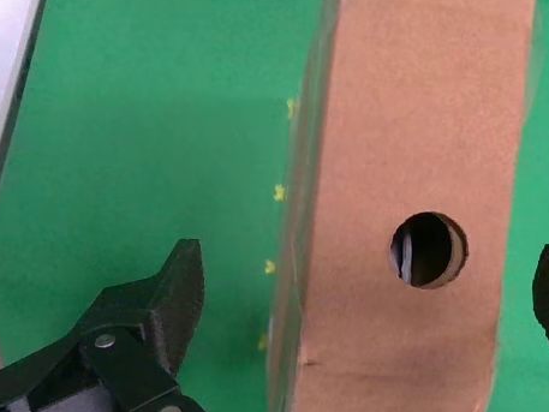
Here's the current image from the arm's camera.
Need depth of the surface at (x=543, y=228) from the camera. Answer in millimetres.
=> About 289 millimetres from the camera.
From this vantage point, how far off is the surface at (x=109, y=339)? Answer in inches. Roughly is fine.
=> Around 4 inches.
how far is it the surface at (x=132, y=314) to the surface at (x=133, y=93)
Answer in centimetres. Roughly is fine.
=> Best guess: 20 centimetres.
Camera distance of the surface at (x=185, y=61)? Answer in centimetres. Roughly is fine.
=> Looks like 29 centimetres.
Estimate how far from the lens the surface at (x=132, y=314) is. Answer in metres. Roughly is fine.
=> It's roughly 0.11 metres from the lens.
